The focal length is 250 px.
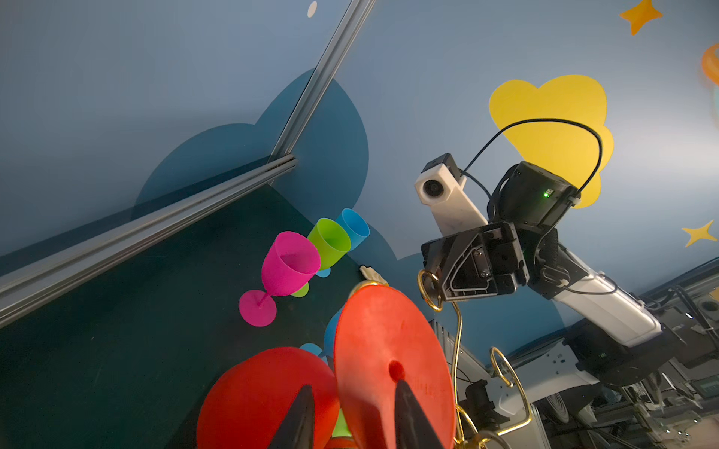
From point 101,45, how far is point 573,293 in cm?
56.2

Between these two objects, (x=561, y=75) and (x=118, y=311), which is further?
(x=561, y=75)

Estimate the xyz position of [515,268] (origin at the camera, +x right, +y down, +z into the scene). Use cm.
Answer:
(16.2, 2.3, 25.4)

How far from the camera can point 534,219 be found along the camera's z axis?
29.6 cm

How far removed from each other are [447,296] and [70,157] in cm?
38.4

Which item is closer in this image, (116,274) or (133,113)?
(133,113)

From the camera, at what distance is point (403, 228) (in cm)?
77.6

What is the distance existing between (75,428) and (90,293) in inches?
5.93

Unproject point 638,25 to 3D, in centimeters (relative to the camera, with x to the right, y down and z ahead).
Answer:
(52.4, -38.0, 47.0)

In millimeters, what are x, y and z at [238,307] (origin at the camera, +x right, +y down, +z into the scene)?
(-210, 106, 455)

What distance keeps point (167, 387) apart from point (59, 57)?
338mm

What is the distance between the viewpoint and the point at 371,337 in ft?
0.388

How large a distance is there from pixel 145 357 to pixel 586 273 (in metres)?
0.590

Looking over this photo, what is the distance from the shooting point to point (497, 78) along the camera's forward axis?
0.553 m

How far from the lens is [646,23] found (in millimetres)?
466

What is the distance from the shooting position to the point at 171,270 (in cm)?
41.8

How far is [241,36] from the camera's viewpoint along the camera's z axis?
32.1 cm

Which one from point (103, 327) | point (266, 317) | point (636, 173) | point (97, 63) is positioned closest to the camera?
point (97, 63)

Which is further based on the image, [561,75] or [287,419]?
[561,75]

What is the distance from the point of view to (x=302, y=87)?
1.881ft

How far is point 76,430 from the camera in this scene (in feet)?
0.859

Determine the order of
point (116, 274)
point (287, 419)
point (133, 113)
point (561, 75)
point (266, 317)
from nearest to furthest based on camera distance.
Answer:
1. point (287, 419)
2. point (133, 113)
3. point (116, 274)
4. point (266, 317)
5. point (561, 75)

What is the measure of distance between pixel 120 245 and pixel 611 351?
76.4 centimetres
